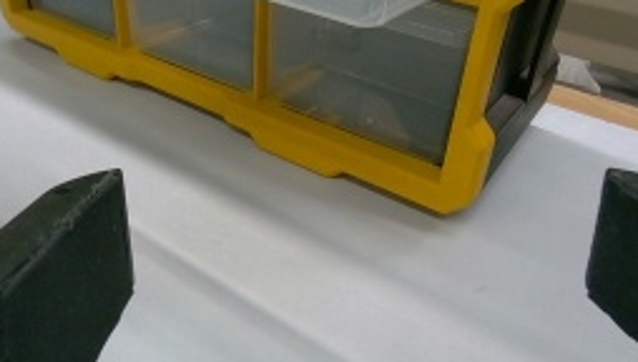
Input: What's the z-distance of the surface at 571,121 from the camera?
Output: The depth is 37.6cm.
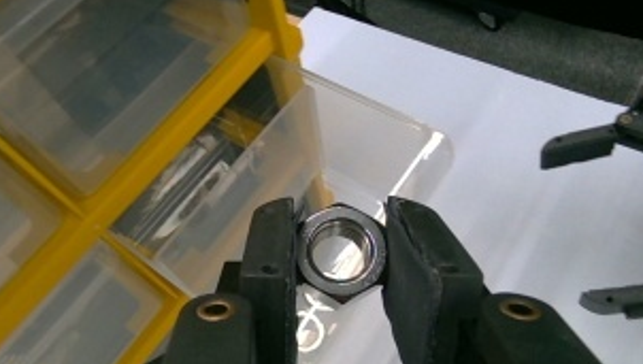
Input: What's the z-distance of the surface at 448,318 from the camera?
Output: The depth is 7.4cm.
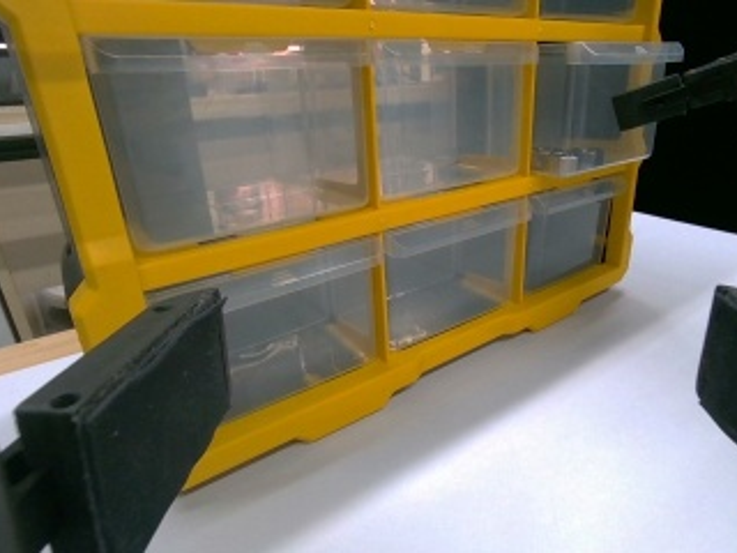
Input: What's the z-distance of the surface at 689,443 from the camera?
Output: The depth is 25.4cm.
